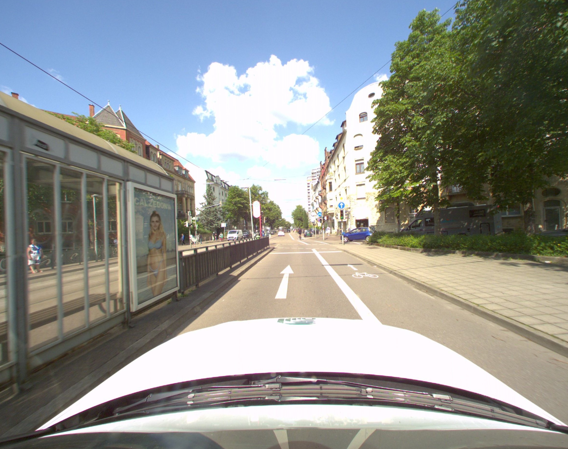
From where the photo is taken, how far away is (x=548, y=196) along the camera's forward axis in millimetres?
19388

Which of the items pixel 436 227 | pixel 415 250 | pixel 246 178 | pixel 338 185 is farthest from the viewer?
pixel 338 185

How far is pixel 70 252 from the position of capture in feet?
8.65

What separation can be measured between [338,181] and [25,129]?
42.2 metres

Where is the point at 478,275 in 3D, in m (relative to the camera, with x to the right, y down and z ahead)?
(5.15, 1.34, 5.99)

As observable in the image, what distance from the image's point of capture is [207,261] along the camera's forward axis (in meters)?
6.50

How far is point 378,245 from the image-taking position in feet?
53.0

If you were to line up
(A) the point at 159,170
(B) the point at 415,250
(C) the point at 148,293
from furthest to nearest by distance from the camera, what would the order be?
(B) the point at 415,250
(A) the point at 159,170
(C) the point at 148,293

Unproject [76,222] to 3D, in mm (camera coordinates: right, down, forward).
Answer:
(-2297, -23, 2711)

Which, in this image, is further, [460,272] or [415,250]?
[415,250]

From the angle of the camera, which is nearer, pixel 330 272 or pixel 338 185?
pixel 330 272

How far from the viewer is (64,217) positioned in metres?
2.58

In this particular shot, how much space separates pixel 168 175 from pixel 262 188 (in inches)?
2937

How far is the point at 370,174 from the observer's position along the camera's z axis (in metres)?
14.5

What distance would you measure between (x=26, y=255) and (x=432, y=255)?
1145cm

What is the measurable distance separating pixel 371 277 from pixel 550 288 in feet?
12.1

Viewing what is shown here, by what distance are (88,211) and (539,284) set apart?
8163mm

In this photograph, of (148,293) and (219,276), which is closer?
(148,293)

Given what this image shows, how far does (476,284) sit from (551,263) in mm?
3818

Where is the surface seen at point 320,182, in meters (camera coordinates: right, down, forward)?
(11.10, -12.44, 70.75)

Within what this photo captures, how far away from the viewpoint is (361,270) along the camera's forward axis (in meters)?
8.20

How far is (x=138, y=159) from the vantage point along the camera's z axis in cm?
405

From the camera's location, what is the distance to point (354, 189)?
3256cm
